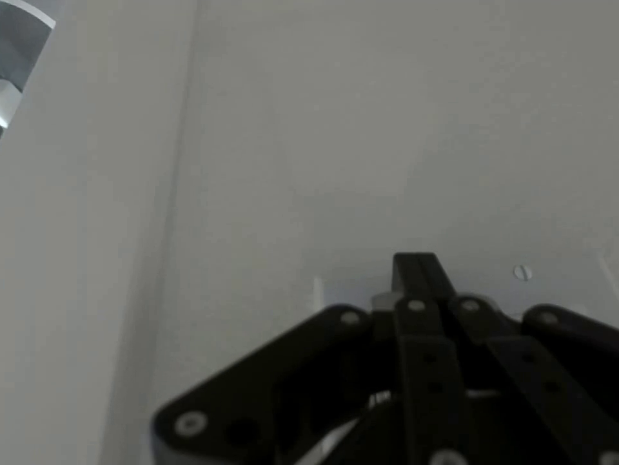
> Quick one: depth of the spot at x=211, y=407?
approx. 3.5 in
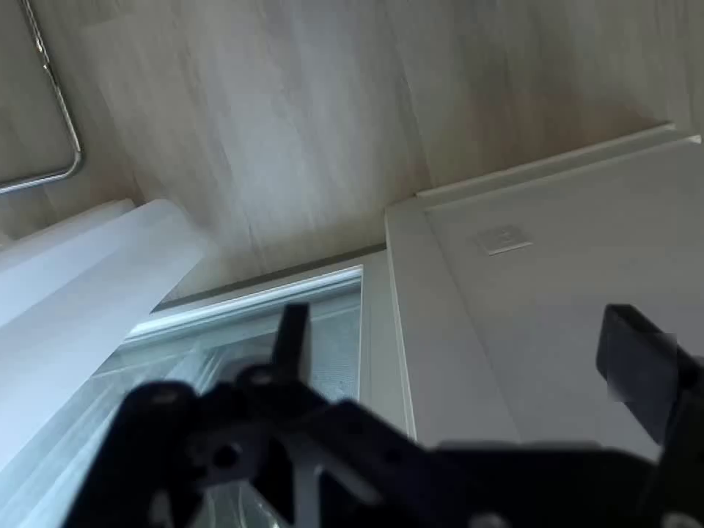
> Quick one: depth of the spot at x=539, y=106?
approx. 47.5 in
